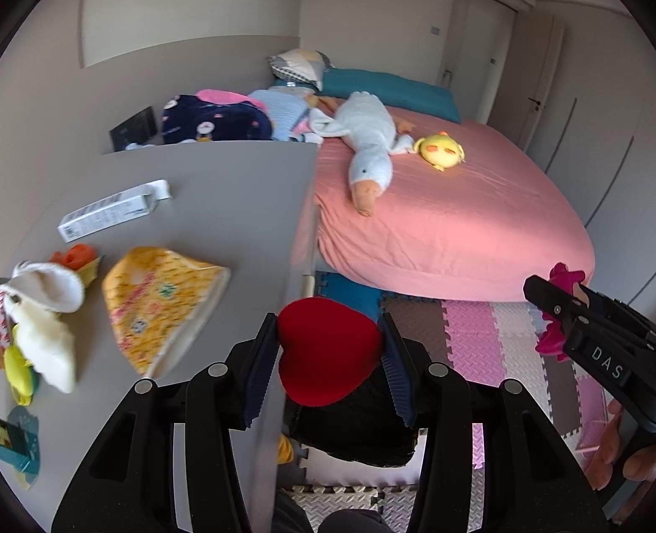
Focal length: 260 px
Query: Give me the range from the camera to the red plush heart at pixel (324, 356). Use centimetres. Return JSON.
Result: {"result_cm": 9.7}
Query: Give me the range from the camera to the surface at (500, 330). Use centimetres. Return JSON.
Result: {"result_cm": 99.2}
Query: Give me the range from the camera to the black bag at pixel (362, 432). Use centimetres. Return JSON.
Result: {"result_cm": 69.1}
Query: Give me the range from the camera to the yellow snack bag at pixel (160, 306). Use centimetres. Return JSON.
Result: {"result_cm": 15.8}
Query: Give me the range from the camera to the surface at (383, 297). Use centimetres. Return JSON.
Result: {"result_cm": 108.9}
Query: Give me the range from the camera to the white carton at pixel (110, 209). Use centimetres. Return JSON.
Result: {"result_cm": 21.2}
